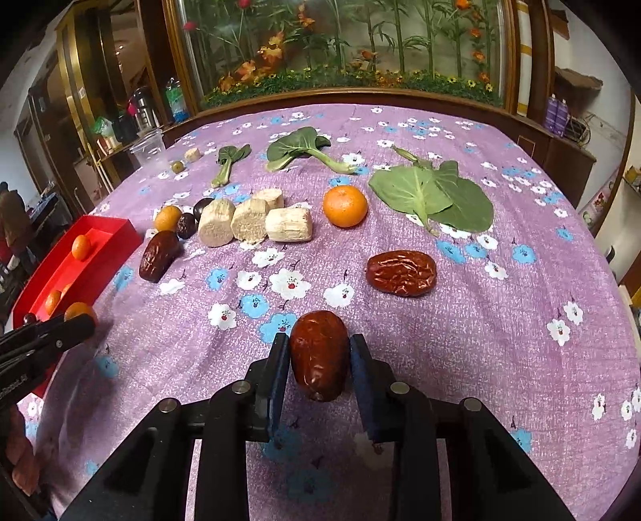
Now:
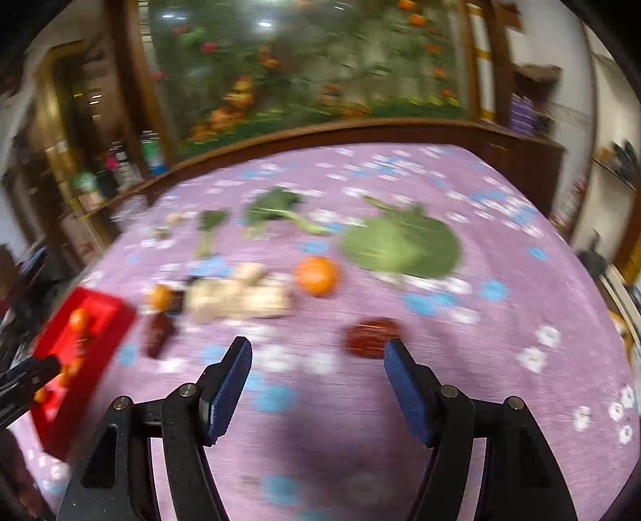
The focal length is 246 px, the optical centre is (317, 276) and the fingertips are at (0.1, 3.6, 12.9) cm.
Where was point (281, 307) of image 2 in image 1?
[300, 232]
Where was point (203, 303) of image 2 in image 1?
[214, 223]
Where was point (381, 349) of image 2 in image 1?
[412, 285]
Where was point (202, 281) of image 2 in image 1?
[217, 200]
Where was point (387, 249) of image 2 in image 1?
[417, 193]
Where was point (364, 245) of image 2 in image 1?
[394, 186]
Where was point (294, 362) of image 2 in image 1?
[311, 291]
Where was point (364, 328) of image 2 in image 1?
[395, 257]
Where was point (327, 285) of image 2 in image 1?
[353, 216]
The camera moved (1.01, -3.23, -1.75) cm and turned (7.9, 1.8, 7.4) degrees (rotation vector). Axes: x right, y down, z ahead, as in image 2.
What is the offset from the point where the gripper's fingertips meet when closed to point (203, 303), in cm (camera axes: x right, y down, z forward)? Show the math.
Same point in image 1: (214, 223)
Lens distortion: too large to triangulate
Depth by eye ≈ 20.3 cm
Right of the camera ≈ -10.1 cm
Down from the camera ≈ 2.4 cm
From the fingertips = (right, down, depth) − fingertips = (-10.1, 2.4, 20.3) − (0.1, 3.6, 12.9) = (-10.2, -1.2, 7.4) cm
Would closing now pinch that exact spot? no
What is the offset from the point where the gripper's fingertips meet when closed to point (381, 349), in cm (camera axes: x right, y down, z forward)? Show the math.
Same point in image 1: (412, 285)
Lens distortion: too large to triangulate
Depth by eye ≈ 15.7 cm
Right of the camera ≈ 4.4 cm
Down from the camera ≈ 4.9 cm
From the fingertips = (right, down, depth) − fingertips = (4.4, 4.9, 15.7) − (0.1, 3.6, 12.9) = (4.3, 1.3, 2.8) cm
Would closing now pinch that exact spot? no
